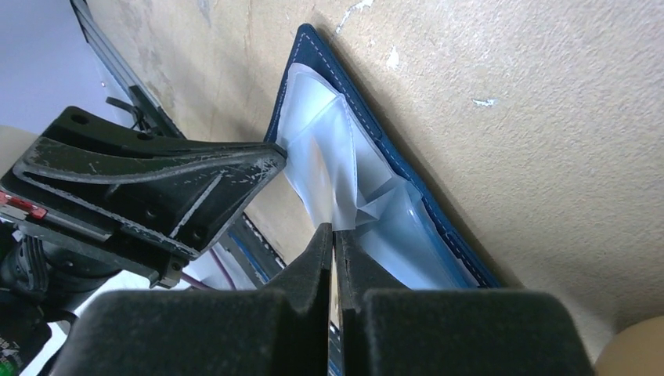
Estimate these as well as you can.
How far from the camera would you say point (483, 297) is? Estimated at 3 cm.
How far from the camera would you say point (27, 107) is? Estimated at 54 cm.
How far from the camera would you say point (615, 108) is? Estimated at 8 cm.
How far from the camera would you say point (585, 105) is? Estimated at 8 cm.
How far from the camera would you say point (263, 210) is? Estimated at 29 cm.
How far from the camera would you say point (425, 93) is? Estimated at 12 cm.
